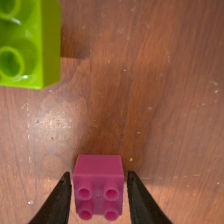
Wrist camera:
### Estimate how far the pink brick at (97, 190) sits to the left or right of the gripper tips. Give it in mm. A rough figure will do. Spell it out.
Left by two millimetres

